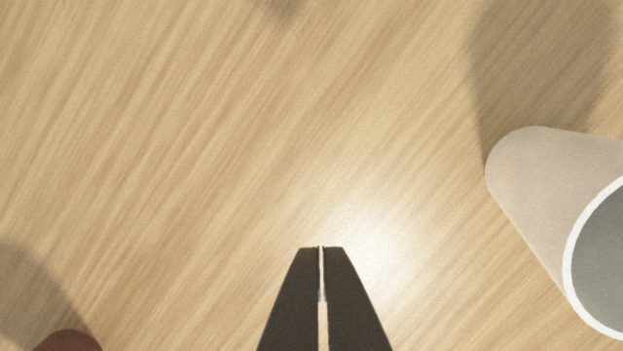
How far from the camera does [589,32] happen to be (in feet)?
0.776

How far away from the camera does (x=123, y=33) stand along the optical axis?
243 mm

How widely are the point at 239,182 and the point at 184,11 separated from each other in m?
0.103

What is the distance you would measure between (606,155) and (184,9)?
215mm

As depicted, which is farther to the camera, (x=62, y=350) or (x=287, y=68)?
(x=62, y=350)

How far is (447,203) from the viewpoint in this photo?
0.268 m

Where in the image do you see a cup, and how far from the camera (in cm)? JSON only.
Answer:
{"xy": [557, 207], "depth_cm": 16.6}

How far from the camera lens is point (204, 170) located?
0.872ft

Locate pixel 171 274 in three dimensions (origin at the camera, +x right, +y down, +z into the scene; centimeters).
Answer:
(-9.3, 6.6, 28.8)

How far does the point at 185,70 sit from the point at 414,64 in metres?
0.131

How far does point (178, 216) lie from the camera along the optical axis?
0.275 m

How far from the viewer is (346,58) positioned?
0.800 feet

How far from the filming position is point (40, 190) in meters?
0.273

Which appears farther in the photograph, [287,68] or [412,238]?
[412,238]

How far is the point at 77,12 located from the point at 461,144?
233 mm

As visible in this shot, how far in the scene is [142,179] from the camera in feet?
0.882

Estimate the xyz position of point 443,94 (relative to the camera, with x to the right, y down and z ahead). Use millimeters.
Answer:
(76, -47, 248)

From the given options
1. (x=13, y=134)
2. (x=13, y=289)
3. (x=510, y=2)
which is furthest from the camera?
(x=13, y=289)
